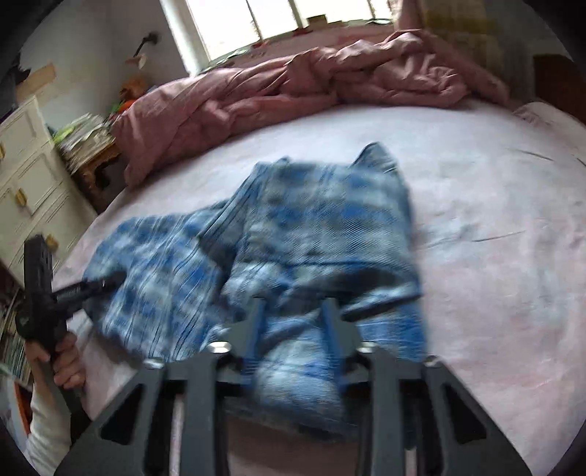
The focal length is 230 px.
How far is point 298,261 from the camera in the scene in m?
0.157

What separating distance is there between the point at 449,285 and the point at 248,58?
1519mm

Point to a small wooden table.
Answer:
(95, 161)

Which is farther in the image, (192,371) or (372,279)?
(372,279)

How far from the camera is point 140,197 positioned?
0.537 meters

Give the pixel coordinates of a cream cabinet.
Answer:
[26,175]

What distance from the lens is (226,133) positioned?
0.616 m

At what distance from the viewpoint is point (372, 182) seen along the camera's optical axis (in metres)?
0.193

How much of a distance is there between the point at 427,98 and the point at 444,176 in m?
0.436

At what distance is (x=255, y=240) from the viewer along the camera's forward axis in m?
0.172

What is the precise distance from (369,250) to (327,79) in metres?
0.714

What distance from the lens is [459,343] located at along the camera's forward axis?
0.386ft

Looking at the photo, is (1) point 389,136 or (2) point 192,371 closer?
(2) point 192,371

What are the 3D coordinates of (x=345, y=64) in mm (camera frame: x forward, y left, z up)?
(526, -168, 577)

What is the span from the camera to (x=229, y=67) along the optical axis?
1065mm

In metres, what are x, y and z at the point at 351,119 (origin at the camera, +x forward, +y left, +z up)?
(0.493, -0.149, 0.322)

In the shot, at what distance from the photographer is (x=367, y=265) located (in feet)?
0.465

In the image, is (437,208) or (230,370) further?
(437,208)

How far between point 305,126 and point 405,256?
50.2 centimetres

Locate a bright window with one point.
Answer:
(278,22)
